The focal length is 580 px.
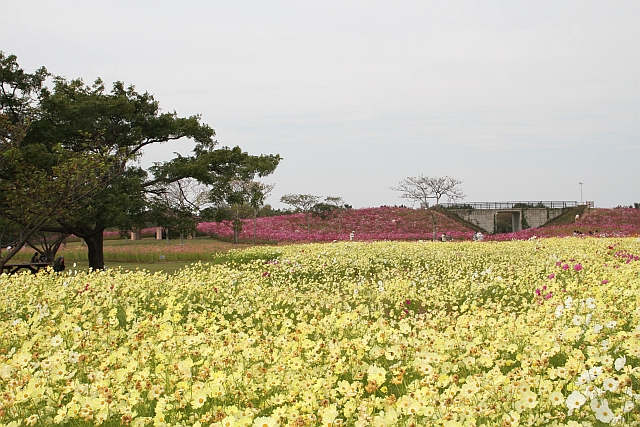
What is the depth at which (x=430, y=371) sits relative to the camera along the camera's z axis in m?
3.52

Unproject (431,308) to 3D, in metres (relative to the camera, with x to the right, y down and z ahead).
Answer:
(1.69, 1.44, 8.77)

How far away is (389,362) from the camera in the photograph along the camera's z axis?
16.1ft

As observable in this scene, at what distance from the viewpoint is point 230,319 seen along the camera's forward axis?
785 centimetres

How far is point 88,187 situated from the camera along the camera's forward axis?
46.3 feet

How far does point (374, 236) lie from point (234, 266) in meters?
22.7

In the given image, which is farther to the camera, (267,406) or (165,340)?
(165,340)

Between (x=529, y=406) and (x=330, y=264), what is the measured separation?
11.3 m

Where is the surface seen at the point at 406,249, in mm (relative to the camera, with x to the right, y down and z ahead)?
(2720, 1132, 18156)

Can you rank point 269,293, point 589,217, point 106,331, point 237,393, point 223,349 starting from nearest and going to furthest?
point 237,393 → point 223,349 → point 106,331 → point 269,293 → point 589,217

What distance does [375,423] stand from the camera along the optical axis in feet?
9.18

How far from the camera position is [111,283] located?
8531 mm

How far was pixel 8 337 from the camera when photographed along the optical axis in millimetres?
5504

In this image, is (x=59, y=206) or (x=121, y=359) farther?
(x=59, y=206)

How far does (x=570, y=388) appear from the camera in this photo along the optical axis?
3.42 m

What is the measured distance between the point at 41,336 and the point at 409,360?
3223 millimetres

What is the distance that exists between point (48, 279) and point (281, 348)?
6.28m

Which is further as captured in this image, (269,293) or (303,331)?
(269,293)

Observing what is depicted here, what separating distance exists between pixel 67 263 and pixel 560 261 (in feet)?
64.4

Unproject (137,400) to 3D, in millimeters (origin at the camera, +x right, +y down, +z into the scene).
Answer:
(-1109, 1137, 3510)

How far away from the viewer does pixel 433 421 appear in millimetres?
3012

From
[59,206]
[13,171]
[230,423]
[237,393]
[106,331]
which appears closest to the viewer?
[230,423]

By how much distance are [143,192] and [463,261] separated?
1076 centimetres
